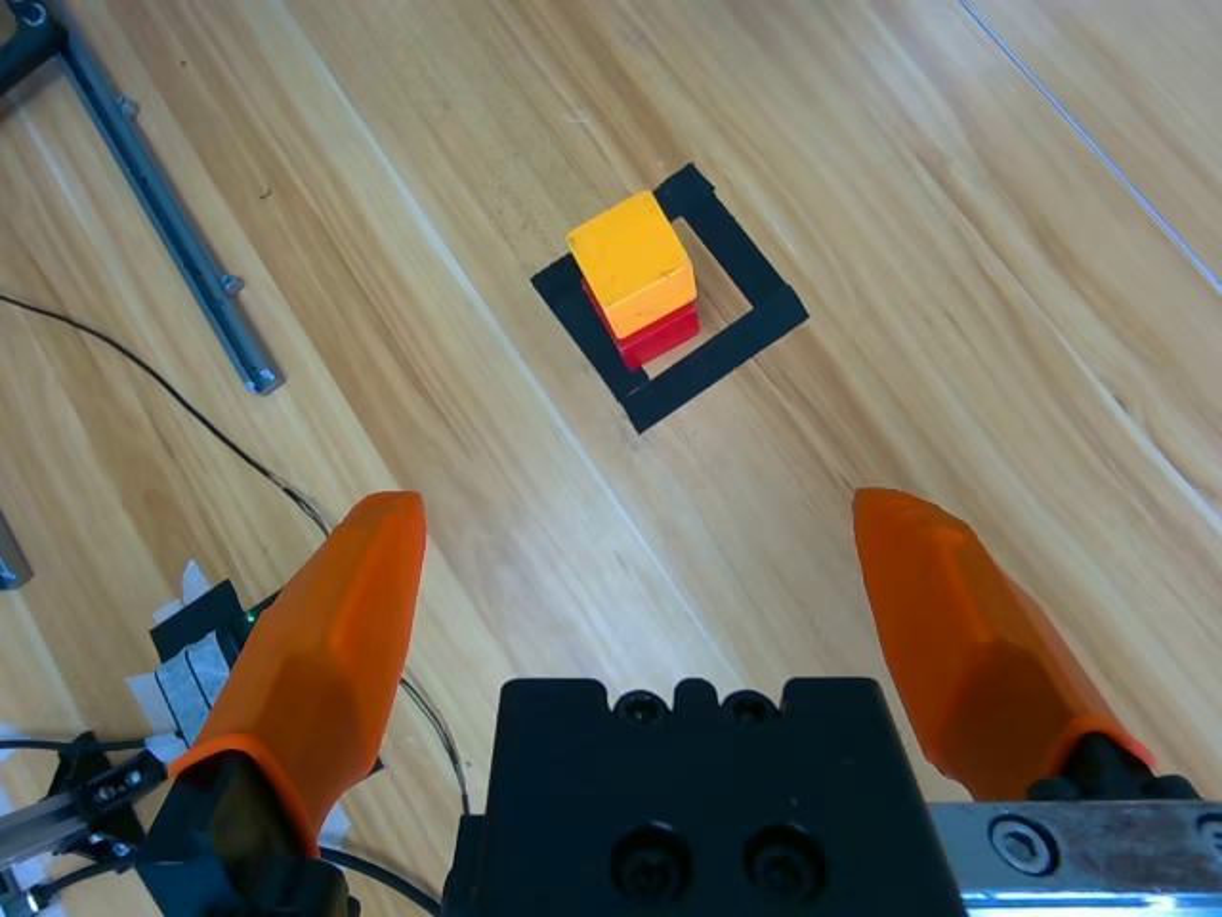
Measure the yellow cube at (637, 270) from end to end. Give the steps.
Real span ≈ 5.0 cm
Endpoints: (607, 212), (662, 317)
Span in pixels = √((662 − 607)² + (317 − 212)²) = 119 px
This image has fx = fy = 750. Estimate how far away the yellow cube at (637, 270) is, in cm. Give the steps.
Distance from the camera = focal length × real span ÷ span in pixels = 750 × 5.0 ÷ 119 = 31.5 cm
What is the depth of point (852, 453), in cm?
35.9
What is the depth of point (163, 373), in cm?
42.2
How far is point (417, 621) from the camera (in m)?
0.385
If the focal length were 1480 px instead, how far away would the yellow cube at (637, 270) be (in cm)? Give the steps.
Distance from the camera = focal length × real span ÷ span in pixels = 1480 × 5.0 ÷ 119 = 62.2 cm
